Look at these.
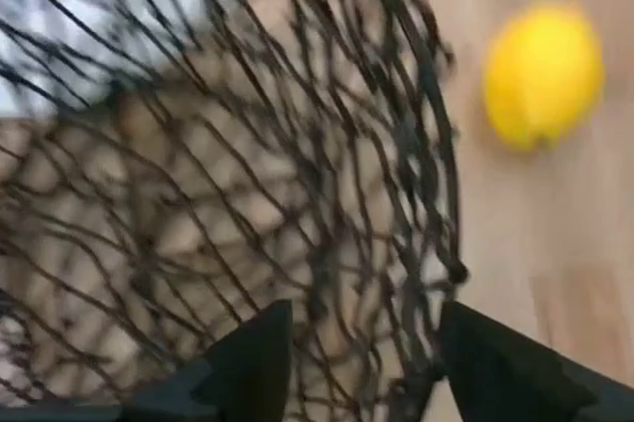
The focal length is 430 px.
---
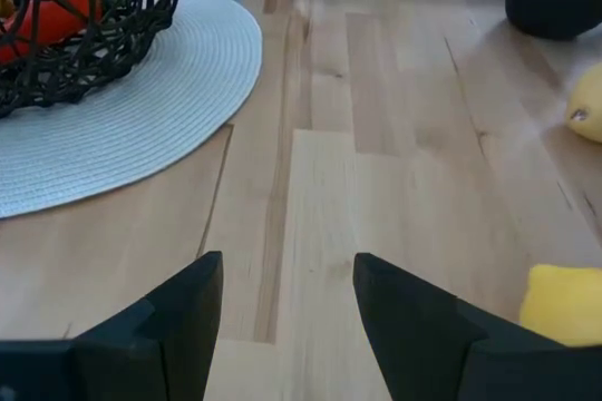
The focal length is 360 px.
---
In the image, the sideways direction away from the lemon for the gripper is left.
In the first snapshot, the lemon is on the right.
